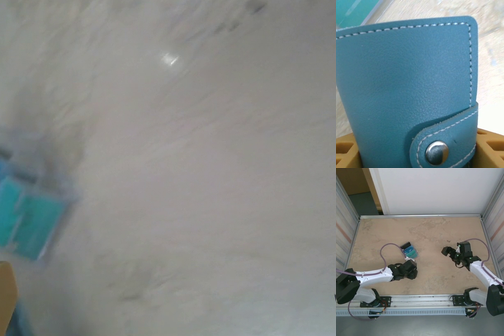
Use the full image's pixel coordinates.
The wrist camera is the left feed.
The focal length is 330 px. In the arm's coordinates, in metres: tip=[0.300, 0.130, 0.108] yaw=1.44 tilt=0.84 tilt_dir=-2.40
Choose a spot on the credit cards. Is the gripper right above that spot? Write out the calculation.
Credit cards: pixel (4, 203)
Where the gripper would land: (302, 229)
Offset right in the image ≈ -0.254 m
Offset up in the image ≈ 0.001 m
Image right, in the arm's axes = (cos(yaw), sin(yaw)) = (cos(1.44), sin(1.44)) = (0.130, 0.991)
Image up, in the arm's axes = (-sin(yaw), cos(yaw)) = (-0.991, 0.130)
Move = offset right * image right + offset up * image up = -0.254 * (0.130, 0.991) + 0.001 * (-0.991, 0.130) = (-0.034, -0.252) m
Goal = tip + move = (0.300, 0.130) + (-0.034, -0.252) = (0.266, -0.122) m
Length of the move = sqrt((-0.034)^2 + (-0.252)^2) = 0.254 m
Lined up (within 0.02 m)? 0.254 >= 0.02, so no
